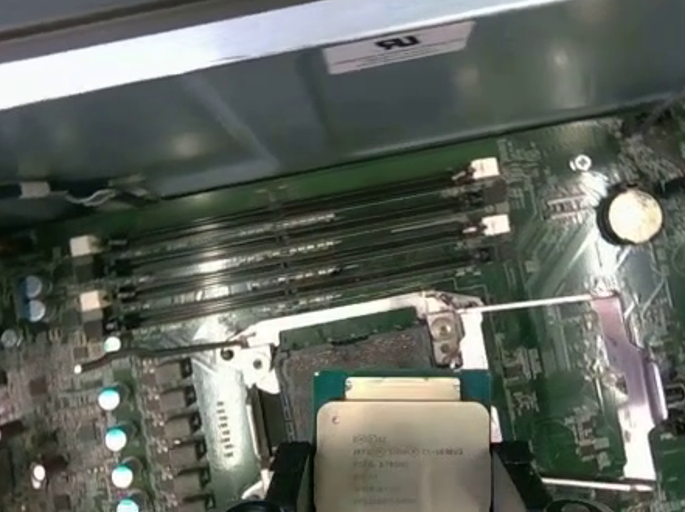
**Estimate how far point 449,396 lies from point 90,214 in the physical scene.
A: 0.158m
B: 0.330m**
A

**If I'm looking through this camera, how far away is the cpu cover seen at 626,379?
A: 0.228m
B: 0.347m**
A

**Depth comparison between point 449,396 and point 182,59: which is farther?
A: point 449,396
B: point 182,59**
A

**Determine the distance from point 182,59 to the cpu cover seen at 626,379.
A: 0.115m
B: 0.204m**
B

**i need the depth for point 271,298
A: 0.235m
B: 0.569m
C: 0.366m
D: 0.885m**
A

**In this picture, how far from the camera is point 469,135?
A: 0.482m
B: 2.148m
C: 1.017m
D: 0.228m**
D

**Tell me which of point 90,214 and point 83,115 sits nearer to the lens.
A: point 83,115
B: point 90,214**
A

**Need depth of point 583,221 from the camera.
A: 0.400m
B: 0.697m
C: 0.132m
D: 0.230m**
D

